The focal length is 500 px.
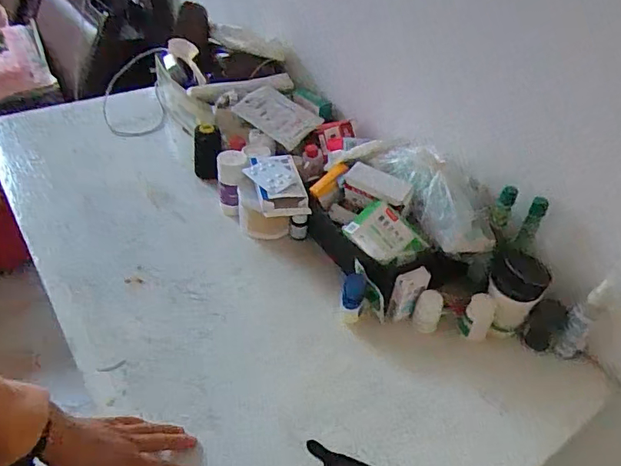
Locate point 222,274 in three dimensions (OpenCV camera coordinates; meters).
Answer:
(-0.140, 0.067, 0.798)

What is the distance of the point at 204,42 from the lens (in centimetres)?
130.9

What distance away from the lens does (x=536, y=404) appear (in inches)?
25.14

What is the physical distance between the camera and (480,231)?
68.8 centimetres

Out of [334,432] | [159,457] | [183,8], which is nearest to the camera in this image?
[159,457]

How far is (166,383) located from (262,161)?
0.394m

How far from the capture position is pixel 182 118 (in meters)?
1.168

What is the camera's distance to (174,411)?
1.996 ft

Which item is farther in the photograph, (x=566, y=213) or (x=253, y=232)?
(x=253, y=232)

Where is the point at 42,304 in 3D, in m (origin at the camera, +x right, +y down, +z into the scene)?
(-0.963, 0.258, 1.799)

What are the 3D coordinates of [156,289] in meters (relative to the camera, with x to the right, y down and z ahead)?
(-0.237, 0.087, 0.769)

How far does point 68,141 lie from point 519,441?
1028mm

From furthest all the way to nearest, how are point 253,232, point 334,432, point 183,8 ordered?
point 183,8
point 253,232
point 334,432

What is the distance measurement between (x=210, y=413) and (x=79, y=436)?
162 mm

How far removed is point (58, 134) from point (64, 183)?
177mm

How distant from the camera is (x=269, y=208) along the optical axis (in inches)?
30.93

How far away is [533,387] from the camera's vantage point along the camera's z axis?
0.661m

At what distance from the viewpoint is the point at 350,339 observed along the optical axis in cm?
70.4

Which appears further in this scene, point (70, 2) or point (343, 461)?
point (70, 2)

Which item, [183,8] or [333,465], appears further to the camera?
[183,8]

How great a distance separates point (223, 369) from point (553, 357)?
0.457 meters

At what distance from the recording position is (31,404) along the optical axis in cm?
44.1

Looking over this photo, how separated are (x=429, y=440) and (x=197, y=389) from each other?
0.292 m
